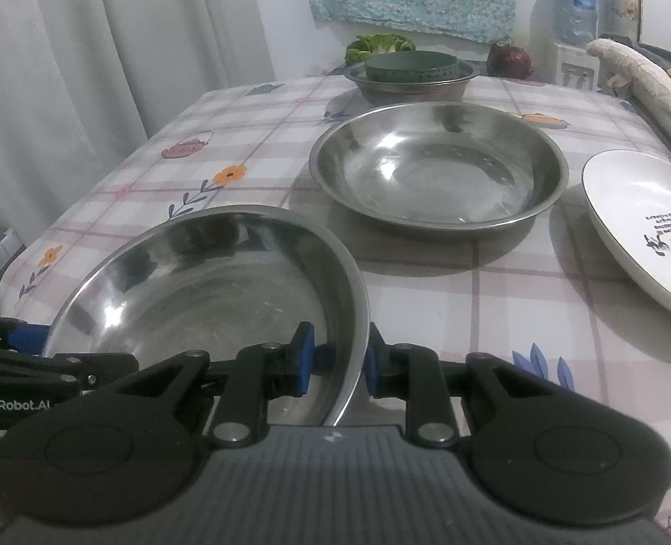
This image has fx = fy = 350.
farther-by point (94, 211) vs point (553, 233) = 128 mm
point (403, 189) vs point (429, 527) nearer = point (429, 527)
point (213, 122) / point (94, 211) distance = 221 mm
point (439, 49) range from camera = 1667 mm
point (403, 189) distance from point (553, 233) = 119 mm
point (213, 122) depth value = 455 mm
point (439, 49) ↔ point (429, 527) distance = 2193 mm
distance from camera to point (569, 41) = 1168 mm
